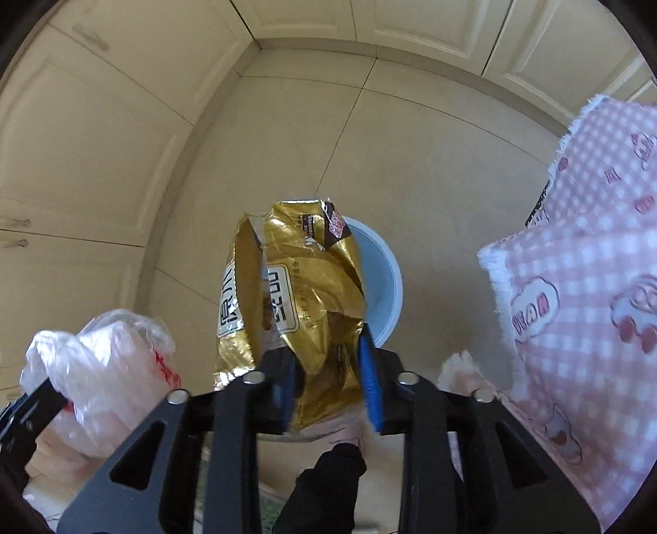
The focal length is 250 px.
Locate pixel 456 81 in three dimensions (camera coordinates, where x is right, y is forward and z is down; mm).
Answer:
(422, 581, -609)

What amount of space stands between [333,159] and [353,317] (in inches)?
24.36

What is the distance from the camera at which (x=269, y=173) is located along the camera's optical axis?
68.1 cm

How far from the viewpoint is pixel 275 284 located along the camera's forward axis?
119mm

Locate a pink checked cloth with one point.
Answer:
(582, 247)

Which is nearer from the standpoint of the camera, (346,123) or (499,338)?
(499,338)

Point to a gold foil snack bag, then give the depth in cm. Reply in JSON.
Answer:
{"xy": [312, 279], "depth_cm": 12.2}

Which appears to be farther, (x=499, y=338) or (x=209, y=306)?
(x=209, y=306)

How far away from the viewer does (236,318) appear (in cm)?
10.7

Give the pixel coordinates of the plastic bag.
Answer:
(107,361)

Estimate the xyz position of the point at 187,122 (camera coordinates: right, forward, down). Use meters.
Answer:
(-0.463, 0.641, -0.476)

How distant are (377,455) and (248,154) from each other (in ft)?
3.28

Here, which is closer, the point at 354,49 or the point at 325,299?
the point at 325,299

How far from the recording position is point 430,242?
60.2cm

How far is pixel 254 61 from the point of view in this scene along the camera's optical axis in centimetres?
71.1

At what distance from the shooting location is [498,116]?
0.56 m

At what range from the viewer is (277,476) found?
63.8 centimetres

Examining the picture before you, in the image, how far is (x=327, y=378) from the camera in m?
0.11

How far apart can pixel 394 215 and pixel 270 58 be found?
0.77 meters

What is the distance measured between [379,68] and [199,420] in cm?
92.7
